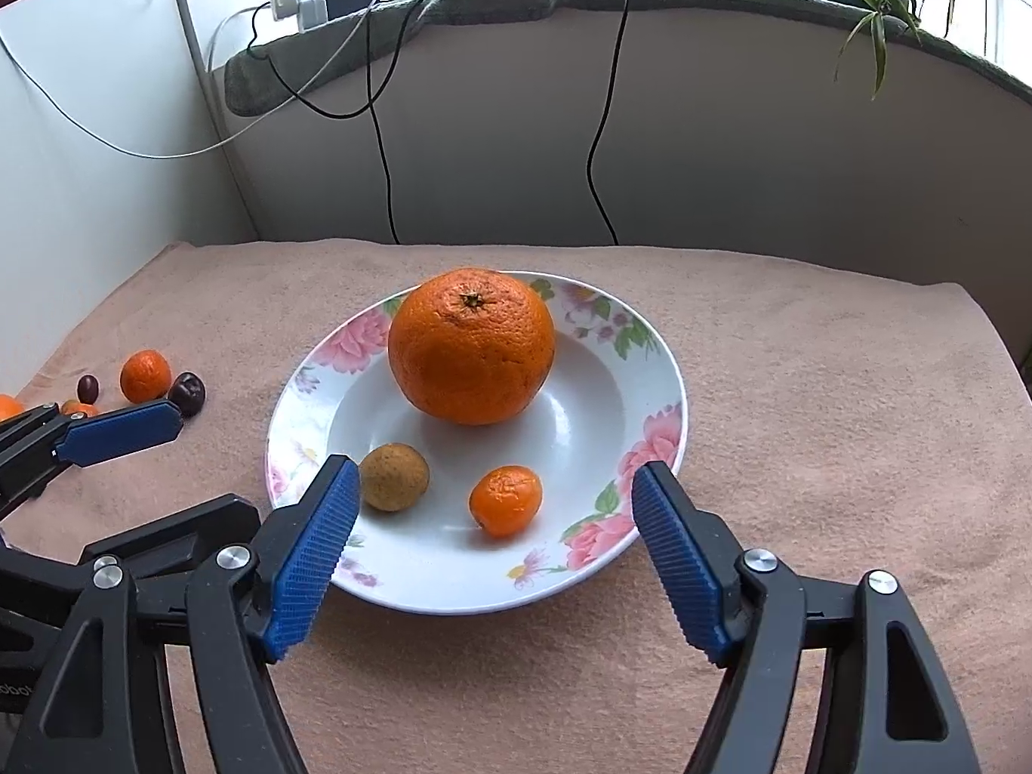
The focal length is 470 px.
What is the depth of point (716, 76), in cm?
31.2
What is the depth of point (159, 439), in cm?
15.4
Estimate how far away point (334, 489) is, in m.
0.099
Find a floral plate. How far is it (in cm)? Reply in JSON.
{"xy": [608, 411], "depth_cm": 19.2}
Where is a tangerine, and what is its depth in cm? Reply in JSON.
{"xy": [470, 336], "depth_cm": 17.7}
